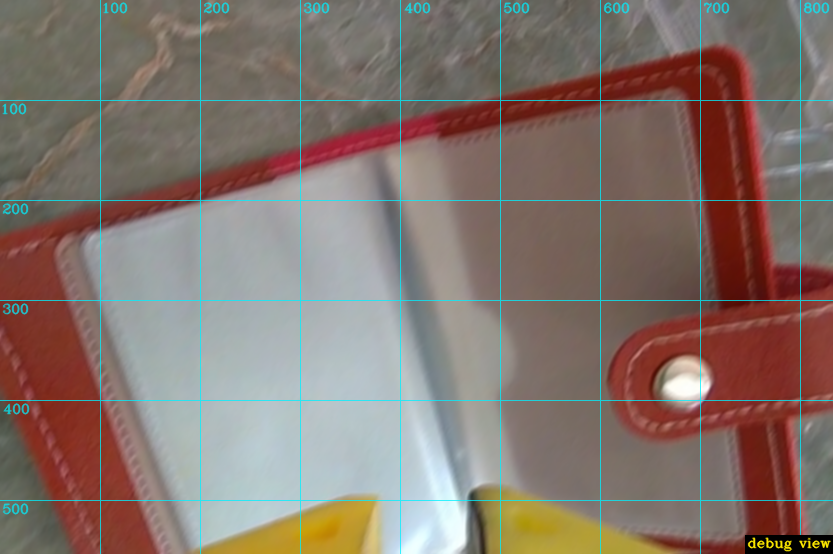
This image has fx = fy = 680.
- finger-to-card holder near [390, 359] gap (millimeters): 55
